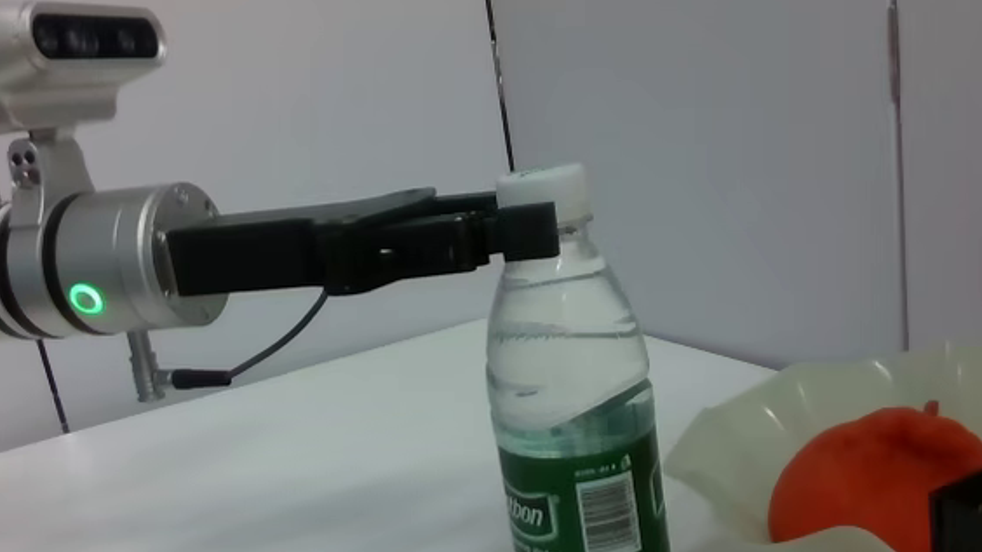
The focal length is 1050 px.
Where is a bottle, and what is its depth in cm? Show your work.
Location: (571, 404)
Opposite edges: (494, 422), (653, 402)
Span in pixels = sqrt((653 - 494)^2 + (422 - 402)^2) = 160 px
Actual span ≈ 5.7 cm
Depth = focal length * actual span / span in pixels = 1050 * 5.7 / 160 = 37.4 cm
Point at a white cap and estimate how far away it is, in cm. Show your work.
Location: (561, 183)
Opposite edges: (499, 204), (587, 191)
Span in pixels = sqrt((587 - 499)^2 + (204 - 191)^2) = 89 px
Actual span ≈ 3.0 cm
Depth = focal length * actual span / span in pixels = 1050 * 3.0 / 89 = 35.4 cm
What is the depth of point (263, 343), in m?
0.857
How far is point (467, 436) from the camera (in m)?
0.651
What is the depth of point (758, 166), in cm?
64.1
